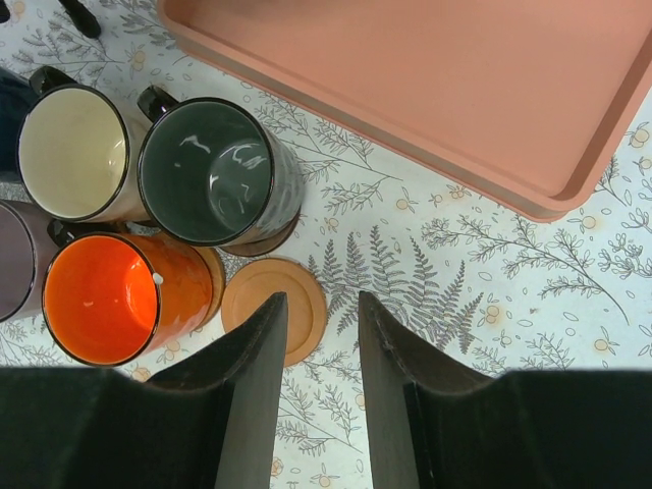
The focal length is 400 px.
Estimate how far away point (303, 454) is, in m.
0.332
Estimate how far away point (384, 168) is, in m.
0.314
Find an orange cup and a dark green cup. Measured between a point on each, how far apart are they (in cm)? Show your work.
Orange cup: at (123, 294), depth ≈ 33.1 cm
Dark green cup: at (220, 183), depth ≈ 32.6 cm
Difference across the image ≈ 12.3 cm
Depth difference = 33.1 - 32.6 = 0.5 cm
Distance = √(difference across the image² + depth difference²) = √(12.3² + 0.5²) = 12.3 cm
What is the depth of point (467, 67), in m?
0.287
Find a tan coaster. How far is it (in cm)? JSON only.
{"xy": [263, 277], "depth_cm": 32.9}
